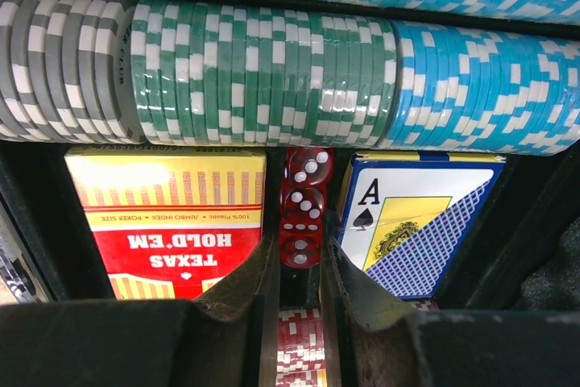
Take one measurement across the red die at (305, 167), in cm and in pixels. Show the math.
Physical size ~ 1.7 cm
Edges: (285, 167), (332, 167)
Size in pixels = 332 - 285 = 47 px
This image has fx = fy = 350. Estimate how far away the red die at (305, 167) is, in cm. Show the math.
Distance = focal length * physical size / size in pixels = 350 * 1.7 / 47 = 12.7 cm
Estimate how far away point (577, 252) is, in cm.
14.9
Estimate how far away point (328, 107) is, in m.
0.094
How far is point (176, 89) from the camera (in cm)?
8.6
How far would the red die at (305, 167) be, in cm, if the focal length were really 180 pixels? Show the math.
Distance = focal length * physical size / size in pixels = 180 * 1.7 / 47 = 6.5 cm
